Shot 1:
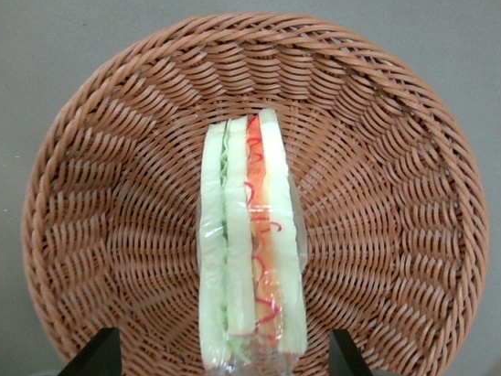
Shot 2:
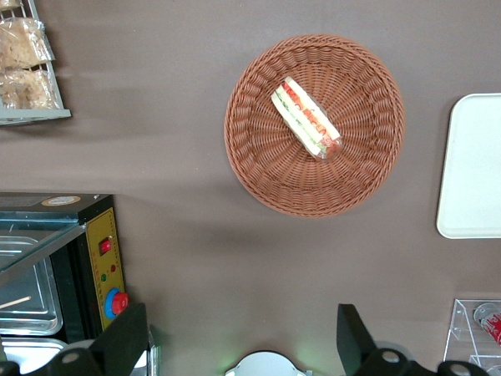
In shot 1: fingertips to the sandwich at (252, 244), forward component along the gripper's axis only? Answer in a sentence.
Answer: Along the tool axis, the sandwich at (252, 244) sits beyond the tool tip by 1.4 centimeters.
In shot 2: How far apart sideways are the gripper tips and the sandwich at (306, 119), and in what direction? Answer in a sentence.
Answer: The lateral move that lines the hand up with the sandwich at (306, 119) is 7.1 centimeters to the right.
